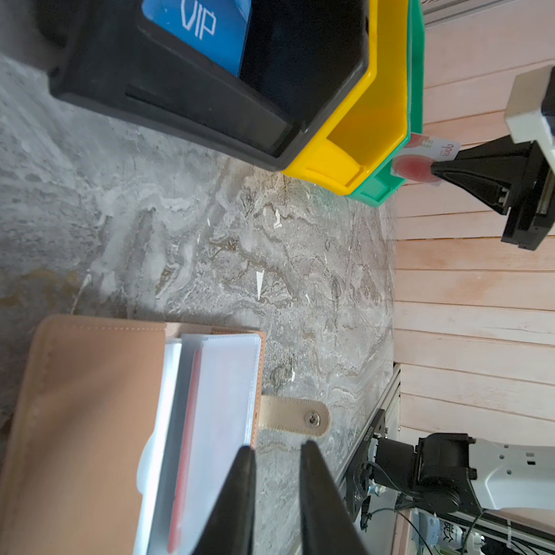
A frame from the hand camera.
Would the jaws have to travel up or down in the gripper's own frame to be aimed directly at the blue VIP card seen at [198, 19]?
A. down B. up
B
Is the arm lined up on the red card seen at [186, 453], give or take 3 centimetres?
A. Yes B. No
B
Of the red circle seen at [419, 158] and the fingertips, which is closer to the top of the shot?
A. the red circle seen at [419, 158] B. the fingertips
A
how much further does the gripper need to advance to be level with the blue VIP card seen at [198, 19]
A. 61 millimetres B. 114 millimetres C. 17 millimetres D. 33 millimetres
B
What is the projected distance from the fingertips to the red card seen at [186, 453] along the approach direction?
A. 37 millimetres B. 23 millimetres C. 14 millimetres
A
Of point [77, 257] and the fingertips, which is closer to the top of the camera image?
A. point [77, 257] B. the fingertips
A
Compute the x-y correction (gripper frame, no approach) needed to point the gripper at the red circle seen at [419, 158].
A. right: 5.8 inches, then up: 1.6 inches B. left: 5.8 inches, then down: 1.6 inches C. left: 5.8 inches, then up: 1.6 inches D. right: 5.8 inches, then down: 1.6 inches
A
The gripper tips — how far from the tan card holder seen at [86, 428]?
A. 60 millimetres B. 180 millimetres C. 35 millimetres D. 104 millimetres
A
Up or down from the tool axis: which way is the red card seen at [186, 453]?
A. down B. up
A
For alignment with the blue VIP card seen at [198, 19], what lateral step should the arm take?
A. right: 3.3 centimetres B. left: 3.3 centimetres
B
